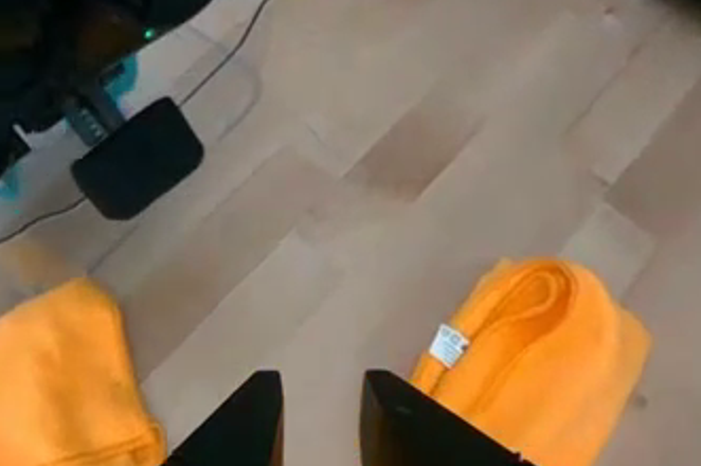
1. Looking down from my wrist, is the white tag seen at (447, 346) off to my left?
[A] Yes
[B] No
[B]
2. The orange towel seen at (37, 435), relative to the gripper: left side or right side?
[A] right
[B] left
[B]
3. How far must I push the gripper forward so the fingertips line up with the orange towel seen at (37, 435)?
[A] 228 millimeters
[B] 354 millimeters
[A]
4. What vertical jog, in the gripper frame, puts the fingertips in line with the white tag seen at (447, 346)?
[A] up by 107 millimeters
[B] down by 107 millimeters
[B]
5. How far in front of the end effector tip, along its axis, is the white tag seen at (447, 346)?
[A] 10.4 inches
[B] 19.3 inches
[A]
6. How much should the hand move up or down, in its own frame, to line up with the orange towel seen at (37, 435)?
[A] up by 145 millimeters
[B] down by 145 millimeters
[B]
